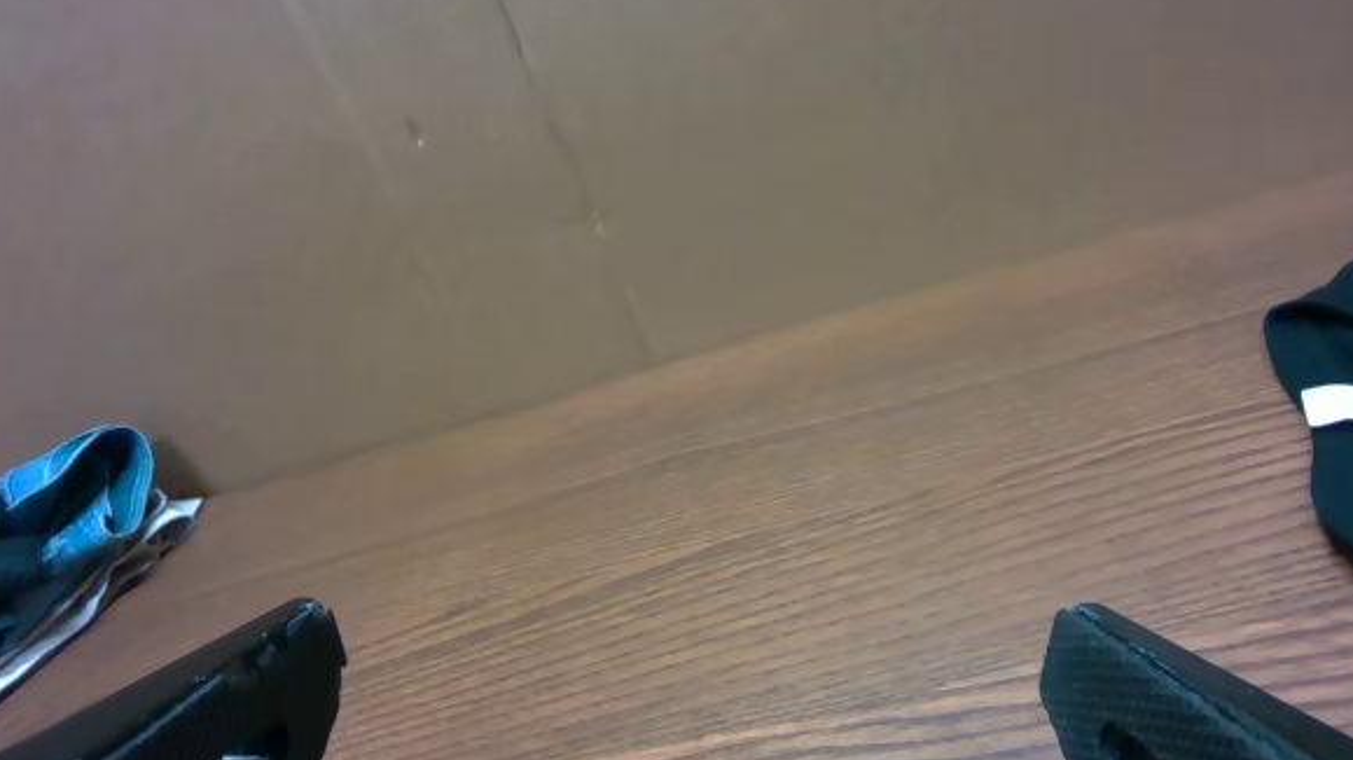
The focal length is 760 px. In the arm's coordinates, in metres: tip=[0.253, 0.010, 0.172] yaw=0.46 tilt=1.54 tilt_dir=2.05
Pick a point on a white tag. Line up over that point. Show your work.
White tag: pixel (1335, 403)
Where the gripper would land: below the image
Gap right in the image ≈ 0.246 m
Gap up in the image ≈ 0.234 m
Image right, in the arm's axes = (cos(yaw), sin(yaw)) = (cos(0.46), sin(0.46)) = (0.896, 0.444)
Image up, in the arm's axes = (-sin(yaw), cos(yaw)) = (-0.444, 0.896)
Move = gap right × image right + gap up × image up = 0.246 × (0.896, 0.444) + 0.234 × (-0.444, 0.896) = (0.117, 0.319) m
Target = tip + move = (0.253, 0.010) + (0.117, 0.319) = (0.370, 0.329) m
Length of the move = √(0.117² + 0.319²) = 0.340 m
Lined up already (within 0.02 m)? 0.340 ≥ 0.02, so no
